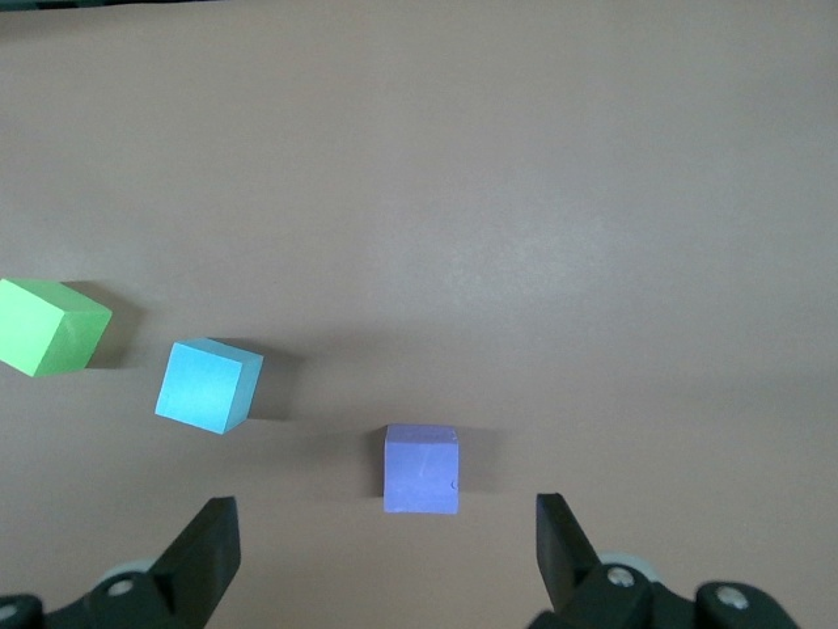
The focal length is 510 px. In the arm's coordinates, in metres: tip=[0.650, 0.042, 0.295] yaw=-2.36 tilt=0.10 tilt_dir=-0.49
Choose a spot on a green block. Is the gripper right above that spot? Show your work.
Green block: pixel (54, 326)
Going straight down, the gripper lands at: (417, 375)
Error right in the picture ~ -0.293 m
Error up in the picture ~ 0.051 m
Picture right, in the arm's axes = (cos(yaw), sin(yaw)) = (cos(-2.36), sin(-2.36)) = (-0.710, -0.704)
Picture up, in the arm's axes = (-sin(yaw), cos(yaw)) = (0.704, -0.710)
Move = error right * picture right + error up * picture up = -0.293 * (-0.710, -0.704) + 0.051 * (0.704, -0.710) = (0.244, 0.170) m
Target = tip + move = (0.650, 0.042) + (0.244, 0.170) = (0.894, 0.212) m
Length of the move = sqrt(0.244**2 + 0.170**2) = 0.297 m
Lined up (within 0.02 m)? 0.297 >= 0.02, so no
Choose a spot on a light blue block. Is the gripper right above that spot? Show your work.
Light blue block: pixel (211, 379)
Going straight down, the gripper lands at: (417, 375)
Error right in the picture ~ -0.164 m
Error up in the picture ~ 0.008 m
Picture right, in the arm's axes = (cos(yaw), sin(yaw)) = (cos(-2.36), sin(-2.36)) = (-0.710, -0.704)
Picture up, in the arm's axes = (-sin(yaw), cos(yaw)) = (0.704, -0.710)
Move = error right * picture right + error up * picture up = -0.164 * (-0.710, -0.704) + 0.008 * (0.704, -0.710) = (0.122, 0.110) m
Target = tip + move = (0.650, 0.042) + (0.122, 0.110) = (0.772, 0.152) m
Length of the move = sqrt(0.122**2 + 0.110**2) = 0.164 m
Lined up (within 0.02 m)? 0.164 >= 0.02, so no
